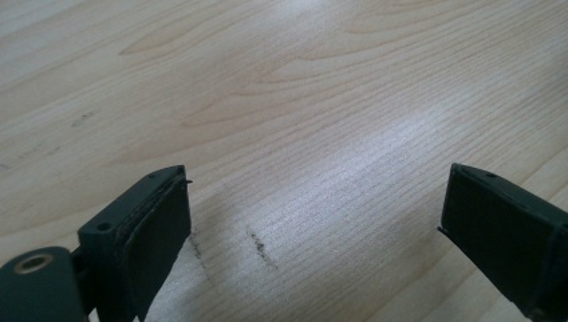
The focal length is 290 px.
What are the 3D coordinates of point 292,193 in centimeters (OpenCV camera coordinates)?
(0.3, 1.3, 11.7)

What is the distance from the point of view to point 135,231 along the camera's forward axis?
2.49 inches

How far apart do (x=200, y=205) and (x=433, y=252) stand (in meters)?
0.09

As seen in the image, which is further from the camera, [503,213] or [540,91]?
[540,91]

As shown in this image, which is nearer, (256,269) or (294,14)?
(256,269)

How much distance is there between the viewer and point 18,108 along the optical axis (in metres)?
0.13

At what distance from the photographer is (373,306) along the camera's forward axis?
0.10 m

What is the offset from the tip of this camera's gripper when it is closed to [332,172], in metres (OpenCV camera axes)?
(0.010, -0.003, 0.006)

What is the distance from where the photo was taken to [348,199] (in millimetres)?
115

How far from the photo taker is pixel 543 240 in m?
0.06

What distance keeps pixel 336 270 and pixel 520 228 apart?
0.190 ft

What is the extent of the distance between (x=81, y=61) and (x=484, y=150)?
0.19 meters

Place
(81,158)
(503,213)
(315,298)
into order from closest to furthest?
(503,213) → (315,298) → (81,158)

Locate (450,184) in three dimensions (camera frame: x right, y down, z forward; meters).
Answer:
(0.050, 0.007, 0.088)

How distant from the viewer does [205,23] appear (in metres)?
0.15

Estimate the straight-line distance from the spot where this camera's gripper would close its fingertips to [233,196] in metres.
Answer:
0.03

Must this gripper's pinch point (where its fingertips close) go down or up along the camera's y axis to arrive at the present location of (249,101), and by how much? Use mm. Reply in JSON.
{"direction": "up", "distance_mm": 35}

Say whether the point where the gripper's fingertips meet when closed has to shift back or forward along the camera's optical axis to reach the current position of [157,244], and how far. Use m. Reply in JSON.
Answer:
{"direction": "back", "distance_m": 0.040}

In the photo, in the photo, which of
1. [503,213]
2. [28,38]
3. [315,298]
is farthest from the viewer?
[28,38]

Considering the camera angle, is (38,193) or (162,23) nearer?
(38,193)

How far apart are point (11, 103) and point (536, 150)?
0.23m

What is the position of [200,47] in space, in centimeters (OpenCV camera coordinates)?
(-4.2, -5.7, 14.5)

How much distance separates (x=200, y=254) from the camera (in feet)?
0.36

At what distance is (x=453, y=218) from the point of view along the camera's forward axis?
0.09 m

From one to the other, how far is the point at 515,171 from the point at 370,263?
0.236 feet

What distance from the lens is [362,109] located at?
130 mm

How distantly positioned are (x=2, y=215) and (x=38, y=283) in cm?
9.4
